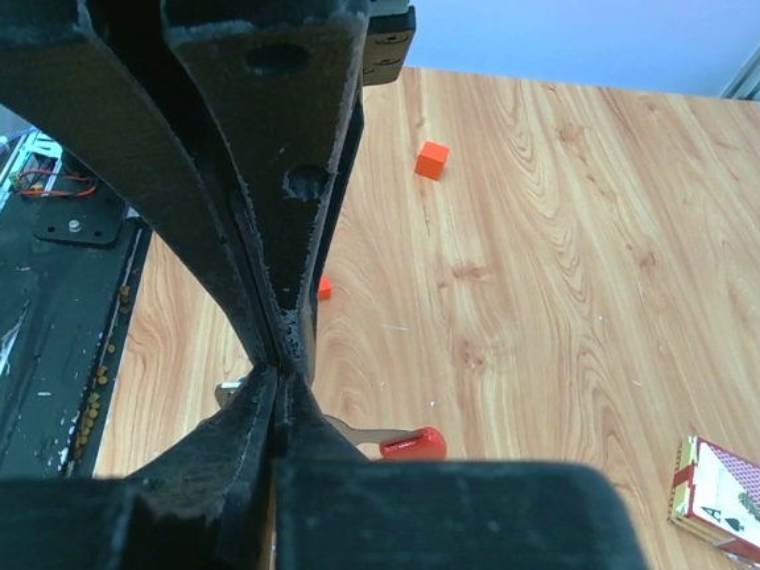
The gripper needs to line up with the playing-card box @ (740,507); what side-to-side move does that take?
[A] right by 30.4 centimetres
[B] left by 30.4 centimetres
[A] right by 30.4 centimetres

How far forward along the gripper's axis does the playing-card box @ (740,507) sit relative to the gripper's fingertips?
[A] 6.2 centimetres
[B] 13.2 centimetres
[A] 6.2 centimetres

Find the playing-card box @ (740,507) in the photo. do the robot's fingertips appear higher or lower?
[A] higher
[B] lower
[A] higher

